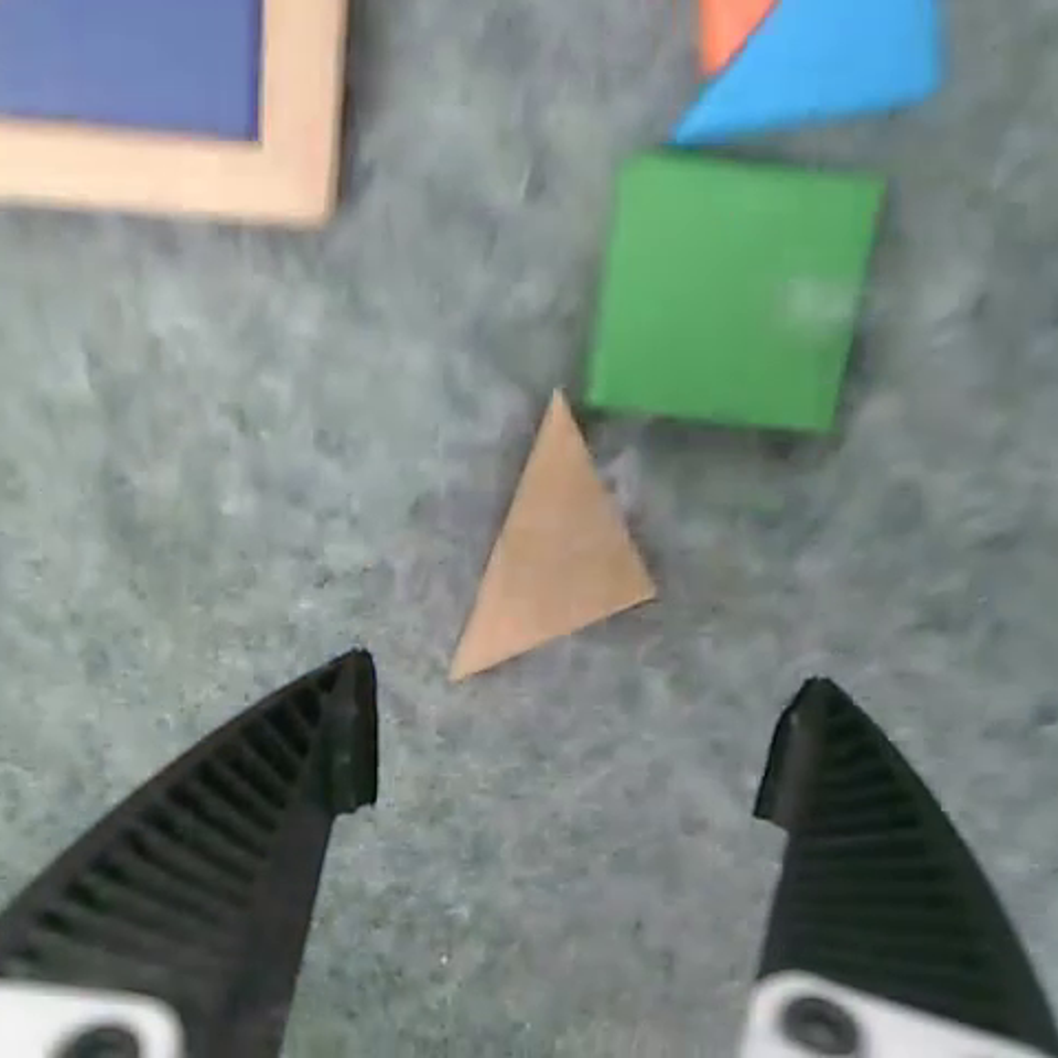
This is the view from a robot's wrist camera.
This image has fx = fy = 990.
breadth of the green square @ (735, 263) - 0.04 m.
